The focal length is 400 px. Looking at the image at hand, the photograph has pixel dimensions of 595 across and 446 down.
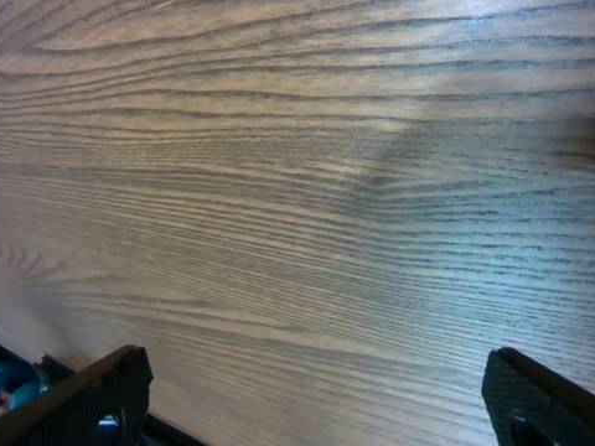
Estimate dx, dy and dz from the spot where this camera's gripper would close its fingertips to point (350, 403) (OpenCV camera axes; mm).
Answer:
(26, 70, 136)

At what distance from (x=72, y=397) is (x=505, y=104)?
0.126 m

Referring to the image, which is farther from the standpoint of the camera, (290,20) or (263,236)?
(263,236)

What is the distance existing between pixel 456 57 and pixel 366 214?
0.067 meters

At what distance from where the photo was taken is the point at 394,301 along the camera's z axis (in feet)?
0.571

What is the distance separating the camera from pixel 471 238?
5.50 inches

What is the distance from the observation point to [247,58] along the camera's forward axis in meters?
0.156

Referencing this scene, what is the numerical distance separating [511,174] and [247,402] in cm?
25.8

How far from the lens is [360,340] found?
0.199m

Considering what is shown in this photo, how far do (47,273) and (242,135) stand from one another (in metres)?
0.333

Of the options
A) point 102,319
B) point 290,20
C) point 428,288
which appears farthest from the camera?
point 102,319

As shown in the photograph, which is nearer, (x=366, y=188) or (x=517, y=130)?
(x=517, y=130)

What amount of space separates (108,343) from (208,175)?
11.58 inches

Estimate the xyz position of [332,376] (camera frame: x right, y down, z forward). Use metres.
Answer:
(0.020, 0.087, 0.227)

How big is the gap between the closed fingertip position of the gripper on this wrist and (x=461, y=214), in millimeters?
78

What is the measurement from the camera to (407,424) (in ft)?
0.694

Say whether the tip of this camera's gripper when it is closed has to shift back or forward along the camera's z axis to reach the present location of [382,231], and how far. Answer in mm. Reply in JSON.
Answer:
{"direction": "forward", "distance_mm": 65}

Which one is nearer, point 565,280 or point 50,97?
point 565,280

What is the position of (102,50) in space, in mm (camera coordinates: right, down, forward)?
(-96, -85, 200)

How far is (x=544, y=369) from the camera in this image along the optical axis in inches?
2.96

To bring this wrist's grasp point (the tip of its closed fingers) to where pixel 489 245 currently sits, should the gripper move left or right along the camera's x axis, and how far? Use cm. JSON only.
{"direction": "right", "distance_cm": 6.3}

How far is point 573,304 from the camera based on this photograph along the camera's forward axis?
130 mm

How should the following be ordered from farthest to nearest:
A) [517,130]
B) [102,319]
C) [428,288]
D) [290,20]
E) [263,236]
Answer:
[102,319] > [263,236] > [428,288] > [290,20] > [517,130]

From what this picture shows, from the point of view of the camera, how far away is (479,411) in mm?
178

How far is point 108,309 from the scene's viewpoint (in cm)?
36.6

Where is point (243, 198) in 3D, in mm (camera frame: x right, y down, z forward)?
(-26, -12, 196)

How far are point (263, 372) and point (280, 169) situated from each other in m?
0.155
